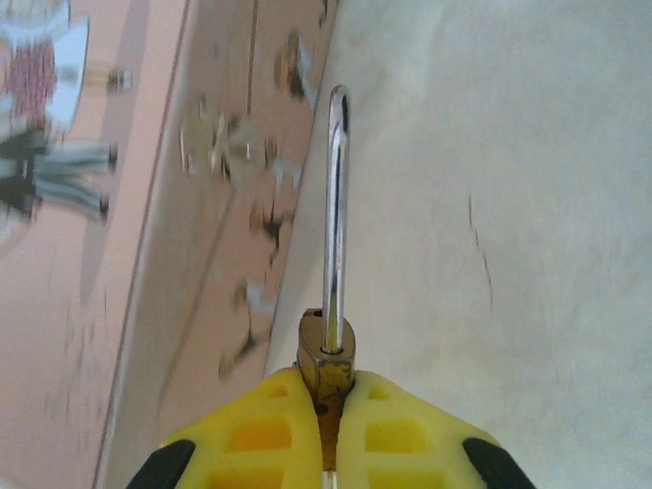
Let me know the depth of the spot at pixel x=423, y=83. (in cm)

I'd estimate 16.8 centimetres.

depth from camera for the spot at pixel x=220, y=197
(in cm)

Around 13.3 centimetres.

distance camera the spot at pixel x=566, y=294
(in cm)

14.3 centimetres from the camera.

What's the z-distance of the spot at pixel x=48, y=276 from the camera, in cm?

Its depth is about 12.6 centimetres.

